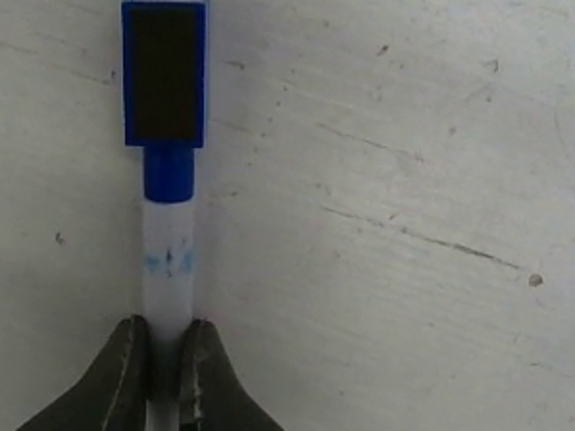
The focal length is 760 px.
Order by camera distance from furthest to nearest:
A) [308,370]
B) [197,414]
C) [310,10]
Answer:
1. [308,370]
2. [310,10]
3. [197,414]

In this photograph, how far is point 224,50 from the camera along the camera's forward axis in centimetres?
13.1

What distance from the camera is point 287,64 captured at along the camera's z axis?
132mm

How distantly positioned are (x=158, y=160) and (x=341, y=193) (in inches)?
1.34

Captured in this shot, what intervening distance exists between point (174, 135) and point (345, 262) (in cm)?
4.2

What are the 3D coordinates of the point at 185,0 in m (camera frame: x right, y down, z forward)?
(-0.017, -0.036, 0.128)

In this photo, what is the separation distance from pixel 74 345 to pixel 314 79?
7.0 centimetres

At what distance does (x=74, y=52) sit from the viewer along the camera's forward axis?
129 millimetres

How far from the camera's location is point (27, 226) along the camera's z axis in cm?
13.9

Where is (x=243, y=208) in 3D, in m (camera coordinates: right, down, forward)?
(-0.008, -0.001, 0.140)

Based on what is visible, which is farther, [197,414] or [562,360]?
[562,360]

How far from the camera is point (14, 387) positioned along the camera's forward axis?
15.0 centimetres

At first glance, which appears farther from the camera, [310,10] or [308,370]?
[308,370]

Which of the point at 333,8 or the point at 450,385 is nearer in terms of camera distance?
the point at 333,8

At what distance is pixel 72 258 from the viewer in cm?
14.1

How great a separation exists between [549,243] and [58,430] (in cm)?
9.7

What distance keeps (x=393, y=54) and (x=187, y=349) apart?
0.204ft

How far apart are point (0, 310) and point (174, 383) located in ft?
0.123

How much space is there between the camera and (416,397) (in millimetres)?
154

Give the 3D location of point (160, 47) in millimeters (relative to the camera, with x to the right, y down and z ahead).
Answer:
(-20, -26, 118)

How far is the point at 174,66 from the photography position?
0.390ft

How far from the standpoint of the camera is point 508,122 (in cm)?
13.7

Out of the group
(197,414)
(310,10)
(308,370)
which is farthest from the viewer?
(308,370)
